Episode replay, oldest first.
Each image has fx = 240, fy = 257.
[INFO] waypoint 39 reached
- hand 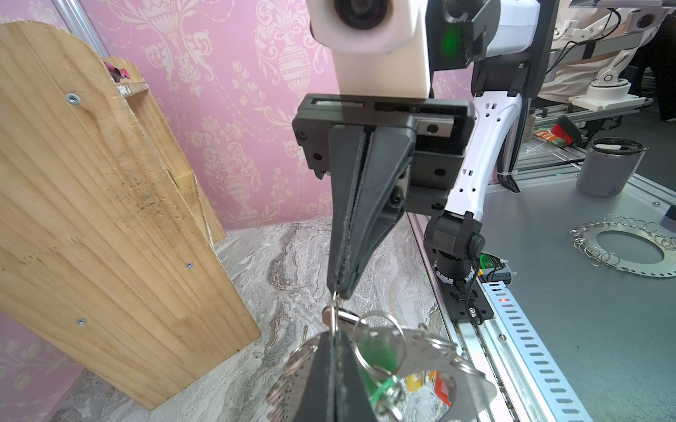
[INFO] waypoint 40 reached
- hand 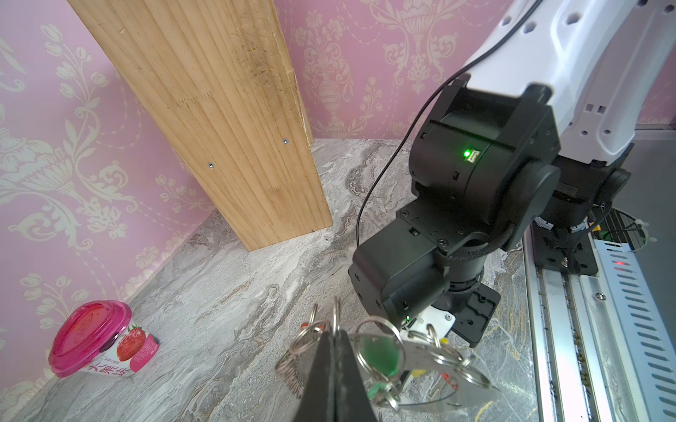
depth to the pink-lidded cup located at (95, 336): 13.1 in.
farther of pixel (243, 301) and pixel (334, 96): Pixel (334, 96).
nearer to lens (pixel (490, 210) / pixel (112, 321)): Pixel (490, 210).
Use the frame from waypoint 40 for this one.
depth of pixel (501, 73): 5.9 in.
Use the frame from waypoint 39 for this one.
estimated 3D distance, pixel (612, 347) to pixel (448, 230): 10.5 in.
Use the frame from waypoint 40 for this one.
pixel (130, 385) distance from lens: 15.0 in.
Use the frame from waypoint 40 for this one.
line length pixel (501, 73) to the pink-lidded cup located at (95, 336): 21.3 in.
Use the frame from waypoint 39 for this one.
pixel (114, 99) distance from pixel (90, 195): 4.0 in.
